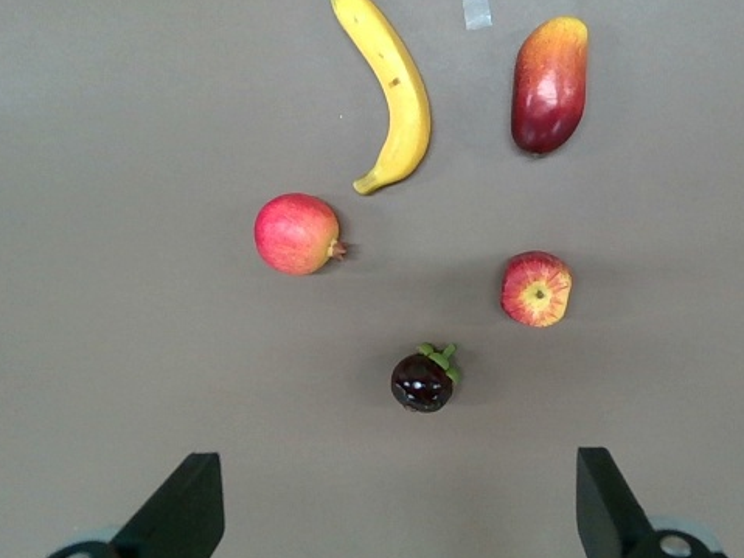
### Which is horizontally closer to the image's right edge, the banana or the red-yellow oval fruit at (549,86)?
Options: the banana | the red-yellow oval fruit
the red-yellow oval fruit

### If the two vertical halves of the frame changed places, would the apple be found to the right of the centre line?
Options: yes | no
no

### Which side of centre, right or left, is the only one the apple is present in?
Options: left | right
right

### Suppose the pinkish-red round fruit at (298,235) and the red-yellow oval fruit at (549,86) swapped positions. From the camera's view, which side of the red-yellow oval fruit at (549,86) would the pinkish-red round fruit at (298,235) sit on, left or right?
Options: left | right
right

### If the photo were read like a map with north at the top, which of the banana or the pinkish-red round fruit at (298,235) would be further north?
Options: the banana | the pinkish-red round fruit
the banana

